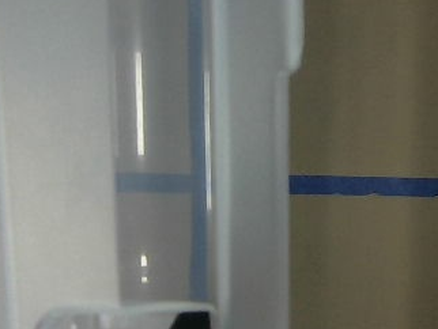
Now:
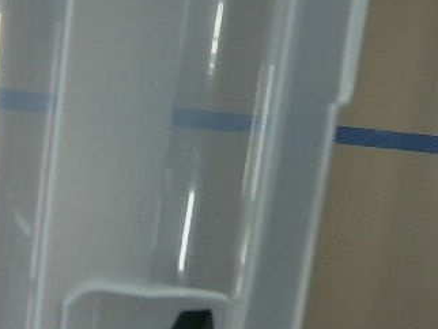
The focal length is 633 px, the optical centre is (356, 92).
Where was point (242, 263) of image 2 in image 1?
out of view
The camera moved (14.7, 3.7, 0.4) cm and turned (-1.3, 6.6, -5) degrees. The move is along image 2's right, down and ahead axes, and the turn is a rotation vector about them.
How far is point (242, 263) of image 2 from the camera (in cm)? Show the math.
Match in image 1: out of view, so can't triangulate
Depth by eye ≈ 34.8 cm
